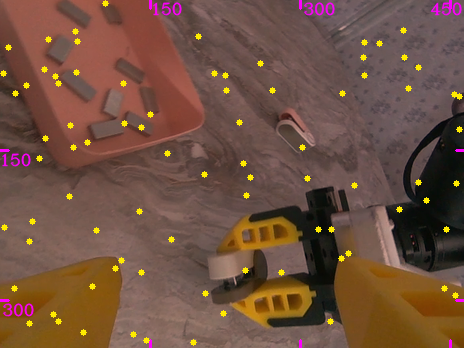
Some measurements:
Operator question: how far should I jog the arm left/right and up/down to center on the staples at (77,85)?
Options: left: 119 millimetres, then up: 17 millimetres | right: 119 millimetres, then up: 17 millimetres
left: 119 millimetres, then up: 17 millimetres

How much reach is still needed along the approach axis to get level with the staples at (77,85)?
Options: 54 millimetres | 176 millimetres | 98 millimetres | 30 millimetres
176 millimetres

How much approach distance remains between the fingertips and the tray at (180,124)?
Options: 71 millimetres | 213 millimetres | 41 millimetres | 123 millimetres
213 millimetres

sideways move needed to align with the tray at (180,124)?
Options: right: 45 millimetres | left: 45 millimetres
left: 45 millimetres

